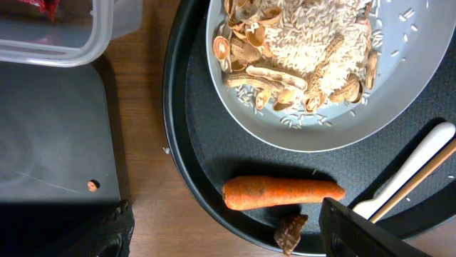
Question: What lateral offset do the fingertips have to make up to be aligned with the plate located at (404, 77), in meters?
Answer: right: 0.15

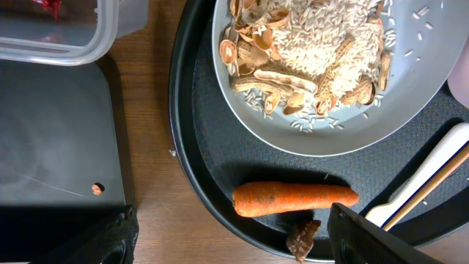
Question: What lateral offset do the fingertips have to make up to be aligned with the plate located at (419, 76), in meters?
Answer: right: 0.15

